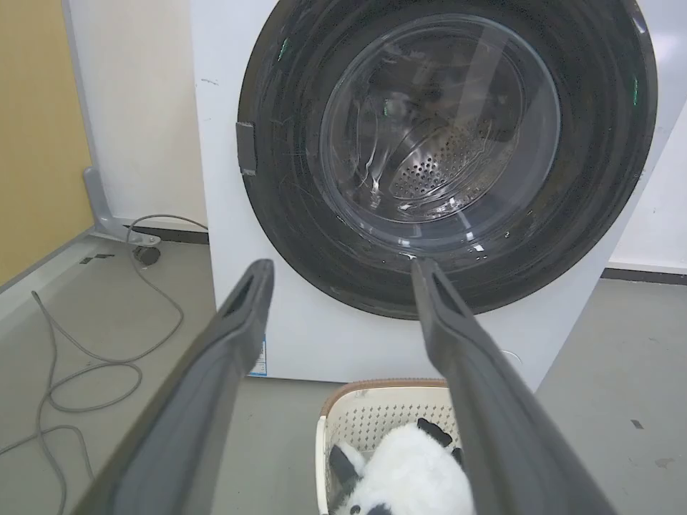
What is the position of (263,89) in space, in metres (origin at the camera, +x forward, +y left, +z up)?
(0.382, 0.088, 0.185)

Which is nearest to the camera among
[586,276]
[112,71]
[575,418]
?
[586,276]

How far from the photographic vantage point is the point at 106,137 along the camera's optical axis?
976mm

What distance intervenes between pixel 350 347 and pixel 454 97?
431 mm

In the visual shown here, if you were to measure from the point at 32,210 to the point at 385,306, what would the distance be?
858mm

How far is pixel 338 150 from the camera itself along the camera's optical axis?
0.48 metres

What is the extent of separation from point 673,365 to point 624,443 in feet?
1.12

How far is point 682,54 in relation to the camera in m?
0.37

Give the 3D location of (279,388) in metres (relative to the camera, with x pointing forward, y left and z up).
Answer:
(0.689, 0.125, -0.257)

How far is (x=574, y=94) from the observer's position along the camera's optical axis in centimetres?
39.2

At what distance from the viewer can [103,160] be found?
1.01 meters

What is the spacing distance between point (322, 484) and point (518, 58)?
1.773ft

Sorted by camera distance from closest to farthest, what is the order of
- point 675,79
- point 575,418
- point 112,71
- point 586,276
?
1. point 675,79
2. point 586,276
3. point 575,418
4. point 112,71

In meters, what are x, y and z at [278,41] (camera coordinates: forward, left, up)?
(0.358, 0.069, 0.226)

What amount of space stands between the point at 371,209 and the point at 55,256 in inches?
36.26

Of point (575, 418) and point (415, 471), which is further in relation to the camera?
point (575, 418)

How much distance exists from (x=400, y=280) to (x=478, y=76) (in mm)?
289

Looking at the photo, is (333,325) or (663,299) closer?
(333,325)

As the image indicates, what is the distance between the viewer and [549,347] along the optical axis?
0.62 meters

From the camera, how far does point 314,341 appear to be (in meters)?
0.62

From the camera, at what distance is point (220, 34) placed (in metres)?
0.38

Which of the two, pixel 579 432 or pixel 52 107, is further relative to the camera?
pixel 52 107

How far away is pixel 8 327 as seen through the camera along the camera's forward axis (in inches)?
30.38
